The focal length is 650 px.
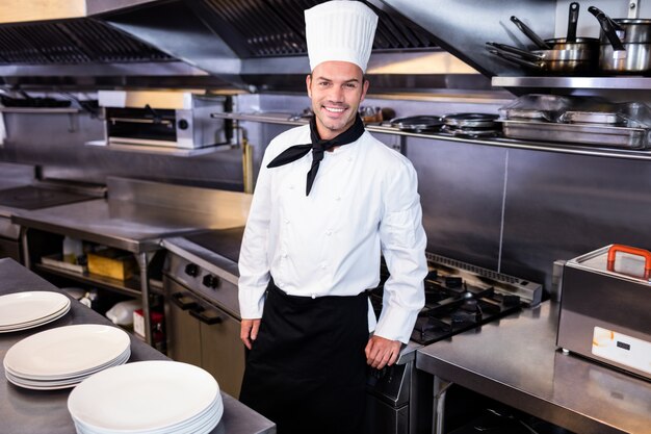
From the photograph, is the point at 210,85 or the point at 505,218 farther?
the point at 210,85

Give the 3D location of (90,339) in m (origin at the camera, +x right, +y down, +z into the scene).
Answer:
(-0.58, 0.30, 1.59)

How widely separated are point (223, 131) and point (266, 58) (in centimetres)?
51

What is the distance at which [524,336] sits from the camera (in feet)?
6.61

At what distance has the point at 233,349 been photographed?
8.78ft

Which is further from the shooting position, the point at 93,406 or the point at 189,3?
the point at 189,3

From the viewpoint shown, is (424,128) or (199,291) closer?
(424,128)

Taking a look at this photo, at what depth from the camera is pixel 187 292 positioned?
295 cm

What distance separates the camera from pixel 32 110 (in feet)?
14.3

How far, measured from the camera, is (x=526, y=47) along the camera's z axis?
2.18m

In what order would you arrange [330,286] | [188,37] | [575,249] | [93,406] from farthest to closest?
[188,37] → [575,249] → [330,286] → [93,406]

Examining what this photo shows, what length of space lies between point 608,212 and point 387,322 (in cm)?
88

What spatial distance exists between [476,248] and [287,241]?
0.97 m

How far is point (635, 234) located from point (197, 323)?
183 cm

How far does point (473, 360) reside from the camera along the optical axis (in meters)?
1.83

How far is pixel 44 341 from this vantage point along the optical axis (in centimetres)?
157

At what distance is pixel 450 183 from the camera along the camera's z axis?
271 cm

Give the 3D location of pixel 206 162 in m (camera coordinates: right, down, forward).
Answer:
(-0.72, -0.33, 3.93)

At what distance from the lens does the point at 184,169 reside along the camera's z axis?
13.3 feet

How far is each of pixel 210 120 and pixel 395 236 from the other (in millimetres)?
1898

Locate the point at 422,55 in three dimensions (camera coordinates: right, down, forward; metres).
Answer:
(0.39, -0.64, 2.58)

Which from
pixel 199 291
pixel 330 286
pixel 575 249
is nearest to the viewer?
pixel 330 286

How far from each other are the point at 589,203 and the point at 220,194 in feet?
6.90
